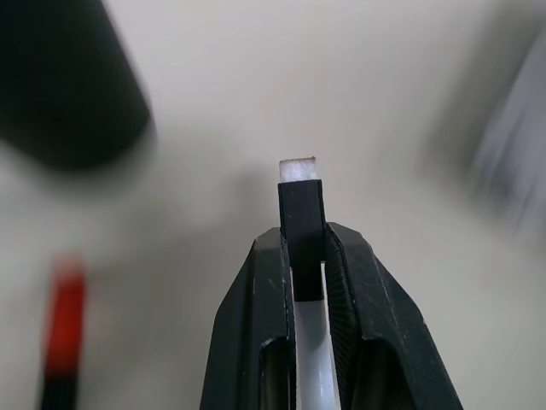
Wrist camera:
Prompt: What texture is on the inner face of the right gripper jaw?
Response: fine ridges

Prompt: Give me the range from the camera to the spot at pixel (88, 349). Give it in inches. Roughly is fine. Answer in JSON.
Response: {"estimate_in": 5}

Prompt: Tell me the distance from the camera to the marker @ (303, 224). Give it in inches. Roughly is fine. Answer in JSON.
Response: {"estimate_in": 4}

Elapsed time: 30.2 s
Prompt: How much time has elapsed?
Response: 30.2 s

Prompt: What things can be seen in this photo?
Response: gripper jaws, a black piece with a white tip, a dark cylinder, a red and black object, a blurry whitish object

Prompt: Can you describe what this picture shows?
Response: A black gripper holds a small black piece with a white tip above a pale surface, with a dark cylinder, a red and black object and a whitish object blurred around it.

